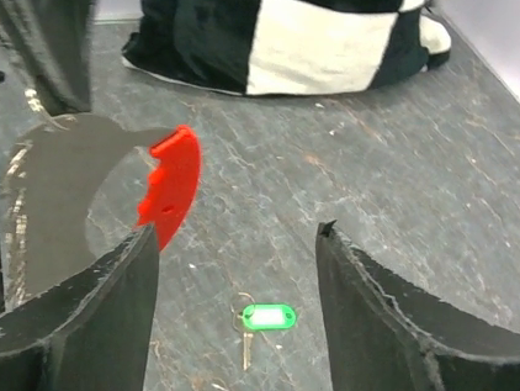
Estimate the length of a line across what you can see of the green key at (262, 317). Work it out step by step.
Real size ~ 5.0 cm
Opposite edges: (242, 317), (296, 317)
Apparent size = 296 - 242 = 54 px
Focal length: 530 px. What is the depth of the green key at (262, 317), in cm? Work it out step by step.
Depth = focal length * real size / apparent size = 530 * 5.0 / 54 = 49.1 cm
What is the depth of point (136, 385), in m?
0.12
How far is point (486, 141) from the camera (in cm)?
69.6
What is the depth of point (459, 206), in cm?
60.8
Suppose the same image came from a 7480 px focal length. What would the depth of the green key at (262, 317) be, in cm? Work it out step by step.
Depth = focal length * real size / apparent size = 7480 * 5.0 / 54 = 692.6 cm
